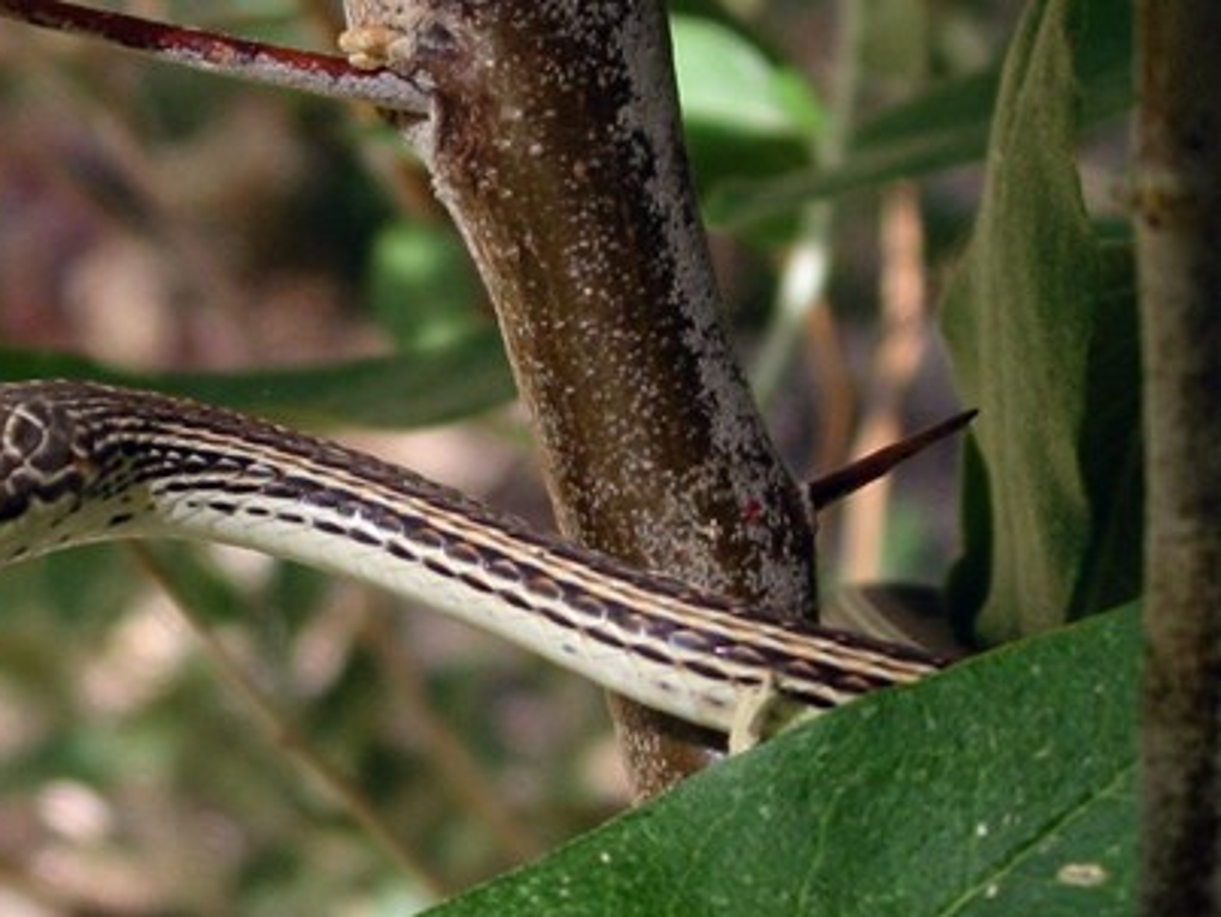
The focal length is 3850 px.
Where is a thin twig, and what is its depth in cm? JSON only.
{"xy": [287, 727], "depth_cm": 27.4}
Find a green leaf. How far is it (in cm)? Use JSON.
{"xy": [268, 390], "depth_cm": 24.1}
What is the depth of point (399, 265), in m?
0.321
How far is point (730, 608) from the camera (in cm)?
20.1
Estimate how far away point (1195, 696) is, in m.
0.157
